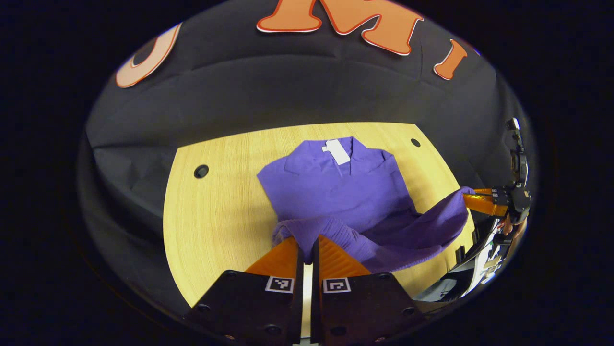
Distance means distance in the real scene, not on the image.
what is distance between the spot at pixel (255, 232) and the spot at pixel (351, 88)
Around 507 mm.

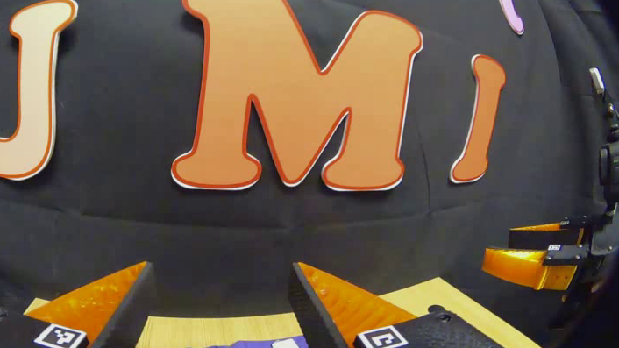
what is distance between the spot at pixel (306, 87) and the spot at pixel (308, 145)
Around 87 mm.

